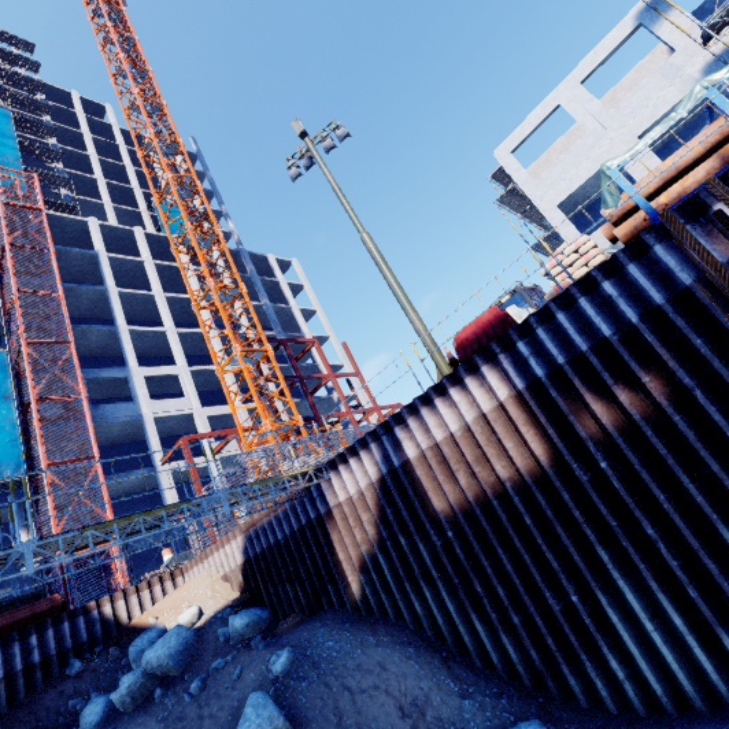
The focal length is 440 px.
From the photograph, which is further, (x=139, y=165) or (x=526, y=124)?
(x=139, y=165)

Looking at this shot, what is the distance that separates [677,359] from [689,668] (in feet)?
17.7

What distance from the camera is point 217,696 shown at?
39.1 feet

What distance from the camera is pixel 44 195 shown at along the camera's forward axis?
137ft

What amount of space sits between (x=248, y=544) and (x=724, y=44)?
25.2m

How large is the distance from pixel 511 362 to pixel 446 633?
271 inches

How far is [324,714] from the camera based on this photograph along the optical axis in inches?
400

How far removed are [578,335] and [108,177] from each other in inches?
2359

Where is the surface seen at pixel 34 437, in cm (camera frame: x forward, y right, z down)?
(2580, -2002, 441)

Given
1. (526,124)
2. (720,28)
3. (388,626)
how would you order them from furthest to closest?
1. (526,124)
2. (720,28)
3. (388,626)

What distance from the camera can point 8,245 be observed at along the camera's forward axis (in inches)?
1100

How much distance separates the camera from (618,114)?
64.8 feet

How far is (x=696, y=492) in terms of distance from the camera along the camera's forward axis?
791cm

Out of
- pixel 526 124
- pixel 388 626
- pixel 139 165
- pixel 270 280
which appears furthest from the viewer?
pixel 139 165

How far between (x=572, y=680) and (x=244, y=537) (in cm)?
1134

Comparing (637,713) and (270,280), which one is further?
(270,280)

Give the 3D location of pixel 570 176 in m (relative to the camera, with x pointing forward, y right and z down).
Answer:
(21.06, 9.75, -9.00)

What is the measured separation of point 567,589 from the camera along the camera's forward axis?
930cm

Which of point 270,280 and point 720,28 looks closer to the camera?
point 720,28

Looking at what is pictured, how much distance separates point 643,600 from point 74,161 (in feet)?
203

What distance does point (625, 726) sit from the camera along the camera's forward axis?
846 cm

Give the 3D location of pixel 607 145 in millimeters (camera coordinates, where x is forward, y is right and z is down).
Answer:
(20048, 10943, -9922)

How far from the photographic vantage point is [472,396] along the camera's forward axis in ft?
34.8
